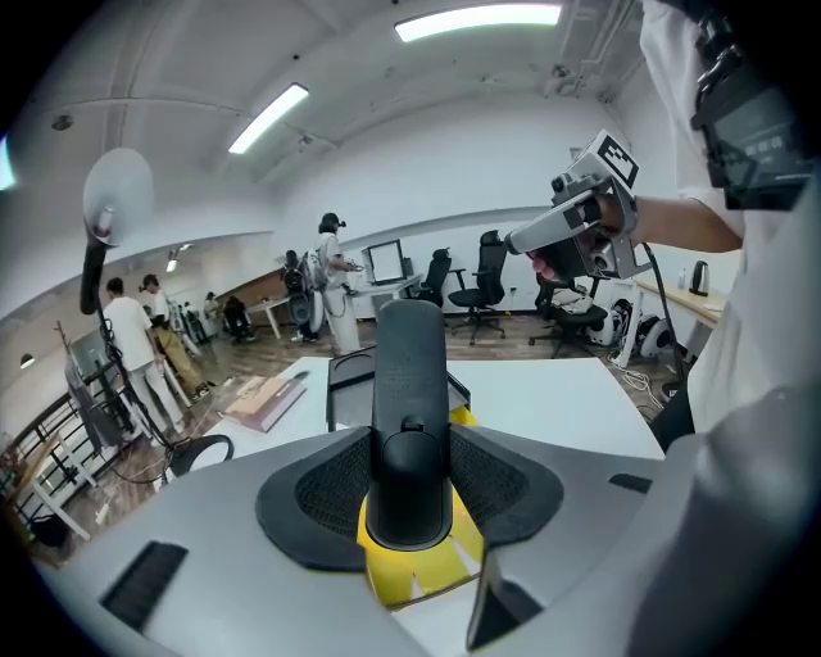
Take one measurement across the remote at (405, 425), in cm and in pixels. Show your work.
True size ≈ 4.1 cm
Edges: (370, 426), (449, 424)
Apparent size = √((449 - 370)² + (426 - 424)²) = 79 px
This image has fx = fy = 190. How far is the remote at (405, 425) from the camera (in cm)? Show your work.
Depth = focal length · true size / apparent size = 190 · 4.1 / 79 = 9.9 cm
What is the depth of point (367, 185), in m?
2.380
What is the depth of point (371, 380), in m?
0.355
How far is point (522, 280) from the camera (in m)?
2.395
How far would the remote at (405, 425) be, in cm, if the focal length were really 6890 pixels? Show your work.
Depth = focal length · true size / apparent size = 6890 · 4.1 / 79 = 357.6 cm
